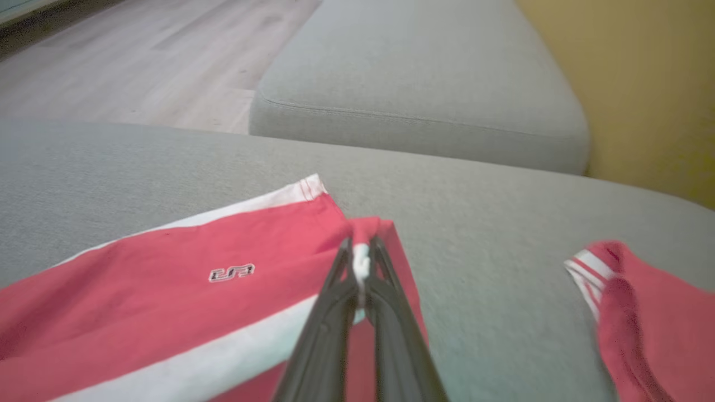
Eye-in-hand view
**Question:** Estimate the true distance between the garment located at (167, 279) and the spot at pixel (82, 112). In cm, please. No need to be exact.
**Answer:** Estimated: 131cm.

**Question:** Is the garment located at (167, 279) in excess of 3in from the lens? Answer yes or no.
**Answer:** yes

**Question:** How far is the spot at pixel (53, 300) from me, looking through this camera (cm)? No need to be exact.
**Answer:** Somewhere near 16cm.

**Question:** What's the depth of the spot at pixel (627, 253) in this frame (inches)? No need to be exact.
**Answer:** Depth: 7in.

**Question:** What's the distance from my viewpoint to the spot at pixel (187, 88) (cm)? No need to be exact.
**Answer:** That's 108cm.

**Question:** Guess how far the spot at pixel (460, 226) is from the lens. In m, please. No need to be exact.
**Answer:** It's 0.22m away.

